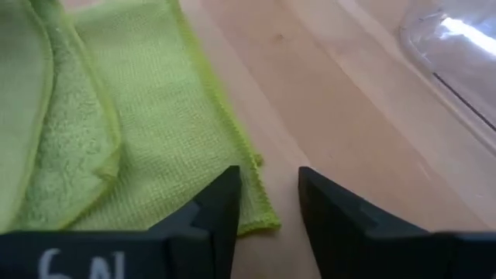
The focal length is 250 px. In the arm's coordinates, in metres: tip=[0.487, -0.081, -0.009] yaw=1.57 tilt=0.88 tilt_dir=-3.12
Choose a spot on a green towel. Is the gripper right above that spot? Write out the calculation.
Green towel: at (184, 142)
Where the gripper would land: (273, 182)
Offset right in the picture ~ -0.040 m
Offset up in the picture ~ 0.017 m
Picture right, in the arm's axes = (cos(yaw), sin(yaw)) = (cos(1.57), sin(1.57)) = (0.001, 1.000)
Picture up, in the arm's axes = (-sin(yaw), cos(yaw)) = (-1.000, 0.001)
Move = offset right * picture right + offset up * picture up = -0.040 * (0.001, 1.000) + 0.017 * (-1.000, 0.001) = (-0.017, -0.040) m
New position = tip + move = (0.487, -0.081) + (-0.017, -0.040) = (0.470, -0.121) m
Distance to move = sqrt((-0.017)**2 + (-0.040)**2) = 0.043 m
Lined up (within 0.02 m)? 0.043 >= 0.02, so no
